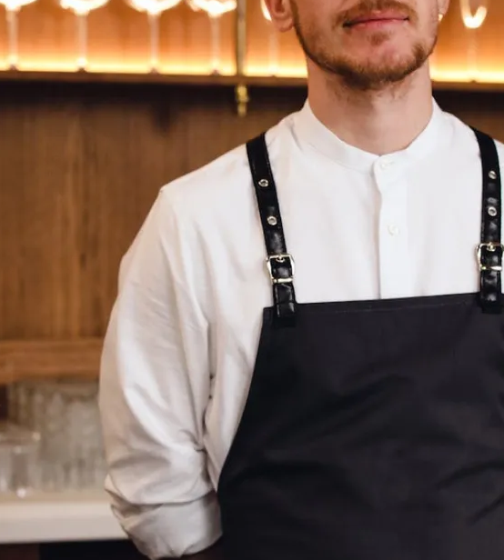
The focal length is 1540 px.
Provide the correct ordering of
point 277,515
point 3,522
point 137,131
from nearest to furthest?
1. point 277,515
2. point 3,522
3. point 137,131

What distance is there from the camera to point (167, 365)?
5.93ft

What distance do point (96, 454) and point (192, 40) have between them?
0.93 meters

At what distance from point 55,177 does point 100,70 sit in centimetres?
24

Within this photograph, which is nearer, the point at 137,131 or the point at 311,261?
the point at 311,261

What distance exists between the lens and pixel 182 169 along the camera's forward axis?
3.21 meters

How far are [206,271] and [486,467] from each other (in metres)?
0.39

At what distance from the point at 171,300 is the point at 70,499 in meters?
0.95

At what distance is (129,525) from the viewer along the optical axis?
74.0 inches

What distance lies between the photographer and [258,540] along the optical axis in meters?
1.70

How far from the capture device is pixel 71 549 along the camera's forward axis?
10.1 ft

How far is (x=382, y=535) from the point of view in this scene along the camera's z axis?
1635mm

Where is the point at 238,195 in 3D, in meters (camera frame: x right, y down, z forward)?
(-0.02, -0.10, 1.81)

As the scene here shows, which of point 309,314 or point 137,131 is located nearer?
point 309,314

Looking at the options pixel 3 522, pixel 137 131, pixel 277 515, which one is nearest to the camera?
pixel 277 515

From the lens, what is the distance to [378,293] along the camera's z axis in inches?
70.4

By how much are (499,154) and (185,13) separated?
1.45 meters

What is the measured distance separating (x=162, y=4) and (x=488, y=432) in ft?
5.09

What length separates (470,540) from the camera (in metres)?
1.65

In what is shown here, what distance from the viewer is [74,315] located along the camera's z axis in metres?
3.18

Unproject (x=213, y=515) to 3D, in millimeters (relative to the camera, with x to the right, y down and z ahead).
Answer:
(-46, 283, 1876)

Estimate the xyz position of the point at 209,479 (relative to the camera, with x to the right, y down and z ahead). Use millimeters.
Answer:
(-50, 238, 1859)

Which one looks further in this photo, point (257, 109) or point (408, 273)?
point (257, 109)
